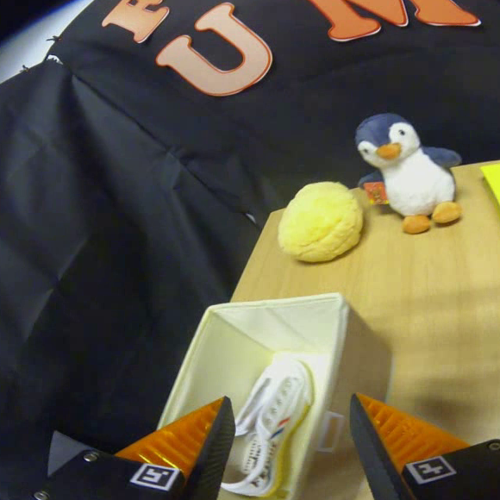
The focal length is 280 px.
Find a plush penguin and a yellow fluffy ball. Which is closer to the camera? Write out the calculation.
Plush penguin: pixel (410, 176), depth ~ 37.2 cm
Yellow fluffy ball: pixel (320, 221), depth ~ 43.5 cm
Comparison: 37.2 < 43.5
Closer to the camera: plush penguin
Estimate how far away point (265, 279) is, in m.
0.600
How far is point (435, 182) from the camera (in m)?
0.363
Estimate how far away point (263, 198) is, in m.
0.950
